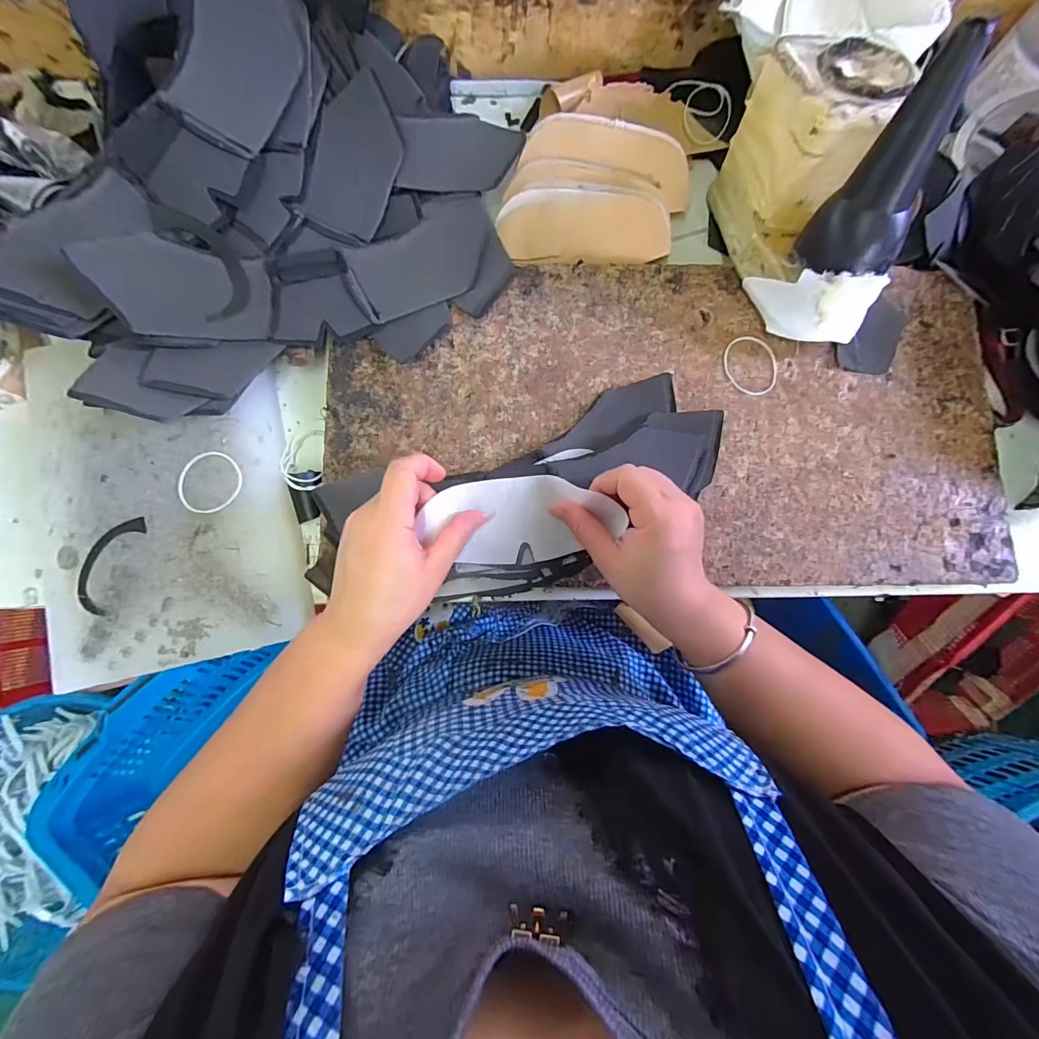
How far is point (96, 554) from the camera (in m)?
0.36
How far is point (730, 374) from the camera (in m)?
0.40
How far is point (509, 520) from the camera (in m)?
0.30
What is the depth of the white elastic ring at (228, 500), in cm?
37.0
